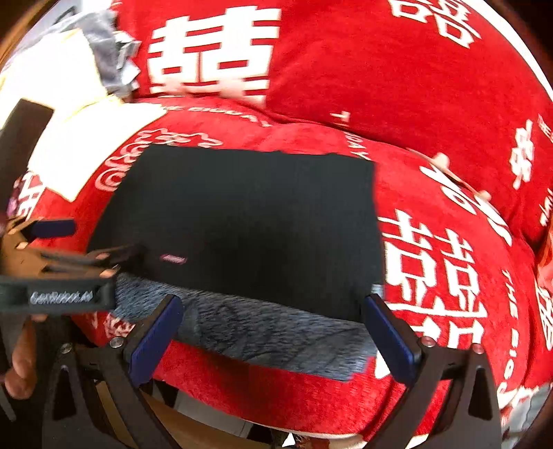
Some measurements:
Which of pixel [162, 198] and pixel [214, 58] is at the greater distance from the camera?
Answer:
pixel [214, 58]
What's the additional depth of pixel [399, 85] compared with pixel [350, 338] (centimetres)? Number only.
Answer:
16.9
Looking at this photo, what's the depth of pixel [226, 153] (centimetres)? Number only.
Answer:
20.6
